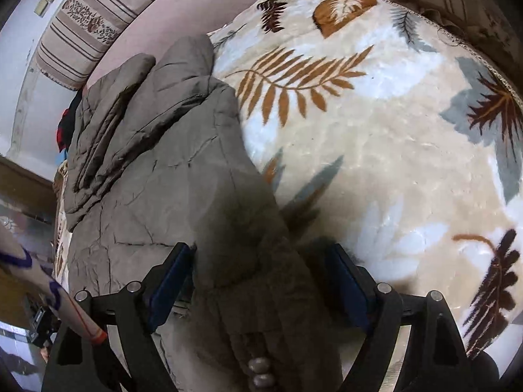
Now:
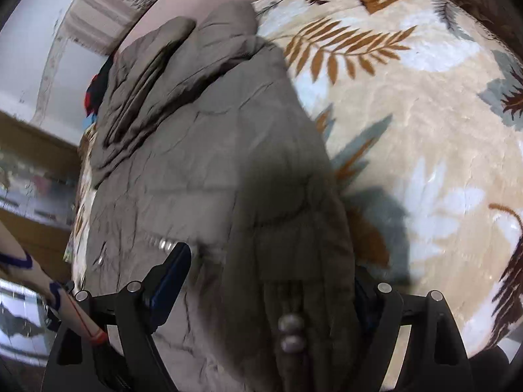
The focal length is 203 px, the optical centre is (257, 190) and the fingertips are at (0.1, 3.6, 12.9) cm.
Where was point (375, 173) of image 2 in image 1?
[326, 222]
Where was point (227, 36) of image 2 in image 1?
[180, 79]
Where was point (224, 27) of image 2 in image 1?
[178, 68]
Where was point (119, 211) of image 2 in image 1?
[94, 257]
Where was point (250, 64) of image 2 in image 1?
[199, 112]
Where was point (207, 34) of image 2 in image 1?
[162, 76]
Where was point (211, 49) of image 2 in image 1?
[165, 94]
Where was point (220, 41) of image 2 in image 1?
[174, 84]
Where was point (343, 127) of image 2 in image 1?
[292, 175]
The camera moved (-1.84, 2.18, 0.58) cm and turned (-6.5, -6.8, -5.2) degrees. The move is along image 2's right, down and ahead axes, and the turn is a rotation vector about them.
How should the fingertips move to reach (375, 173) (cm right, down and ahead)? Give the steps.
Match in image 1: (326, 222)
Lens distortion: too large to triangulate
Depth ≈ 11.1 cm
Right of the camera ≈ 7.3 cm
Down from the camera ≈ -1.1 cm
Offset = (right, down, depth) - fingertips = (7.3, -1.1, 11.1) - (0.1, 3.6, 12.9) = (7.2, -4.7, -1.8) cm
Between the fingers? no
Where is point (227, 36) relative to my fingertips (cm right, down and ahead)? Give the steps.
Match in image 1: (180, 79)
Lens distortion: too large to triangulate
Depth ≈ 18.7 cm
Right of the camera ≈ -3.5 cm
Down from the camera ≈ -18.3 cm
Offset = (right, down, depth) - fingertips = (-3.5, -18.3, 18.7) - (0.1, 3.6, 12.9) = (-3.6, -21.9, 5.8) cm
Between the fingers? no
